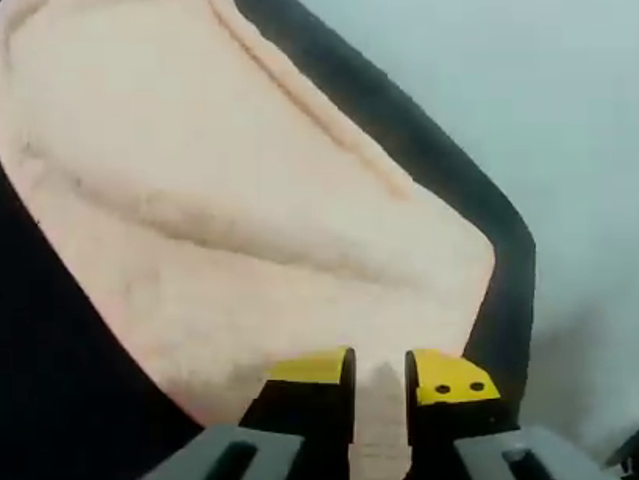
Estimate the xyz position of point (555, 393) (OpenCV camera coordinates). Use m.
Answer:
(0.535, 0.399, 0.587)

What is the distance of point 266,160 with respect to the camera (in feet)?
0.68

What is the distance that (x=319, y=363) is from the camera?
0.10m

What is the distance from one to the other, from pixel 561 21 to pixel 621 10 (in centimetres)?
11.6

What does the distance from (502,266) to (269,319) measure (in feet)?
0.97

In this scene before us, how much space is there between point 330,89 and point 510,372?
1.134 ft

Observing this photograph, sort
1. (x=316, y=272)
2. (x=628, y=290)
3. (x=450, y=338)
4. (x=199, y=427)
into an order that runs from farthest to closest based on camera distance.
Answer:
(x=628, y=290)
(x=450, y=338)
(x=316, y=272)
(x=199, y=427)

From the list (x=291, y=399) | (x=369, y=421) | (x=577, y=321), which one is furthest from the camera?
(x=577, y=321)

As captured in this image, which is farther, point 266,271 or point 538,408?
point 538,408

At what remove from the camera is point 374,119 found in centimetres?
37.1

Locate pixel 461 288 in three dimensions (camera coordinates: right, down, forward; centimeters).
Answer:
(11.3, 4.2, 24.8)

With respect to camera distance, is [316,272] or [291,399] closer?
[291,399]

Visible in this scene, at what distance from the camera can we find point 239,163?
0.627ft

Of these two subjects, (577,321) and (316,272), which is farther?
(577,321)

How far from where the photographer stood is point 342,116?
28.6 centimetres

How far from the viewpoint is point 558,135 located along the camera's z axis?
0.41 meters

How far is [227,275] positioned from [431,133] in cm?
43.1

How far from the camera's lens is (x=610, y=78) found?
0.32 m

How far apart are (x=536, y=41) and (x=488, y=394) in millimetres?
550

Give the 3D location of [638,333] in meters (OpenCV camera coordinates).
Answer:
(0.622, 0.227, 0.417)

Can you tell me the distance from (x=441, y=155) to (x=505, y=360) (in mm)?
305

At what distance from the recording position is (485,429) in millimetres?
62

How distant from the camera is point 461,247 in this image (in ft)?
0.93
